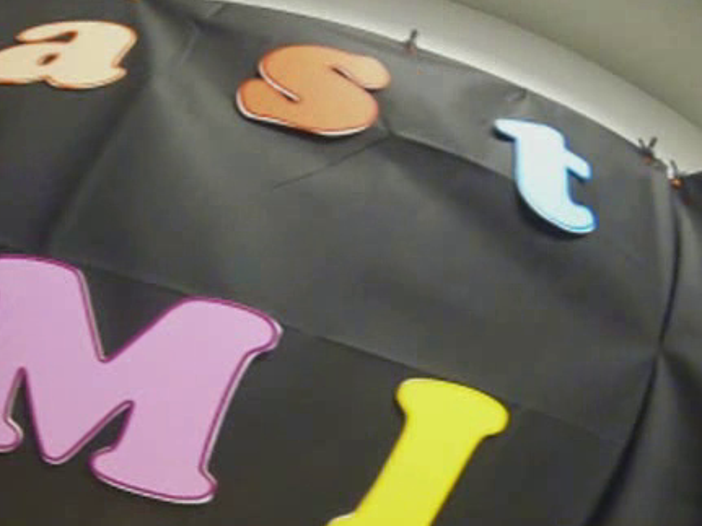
Between point (43, 417) and point (618, 407), the greater distance from the camera belongs to point (618, 407).
The distance from the camera to point (232, 214) is 65.1cm.
The range from the camera to point (303, 103) is 70.9cm.
The z-distance from the camera to point (201, 147) is 65.9cm.
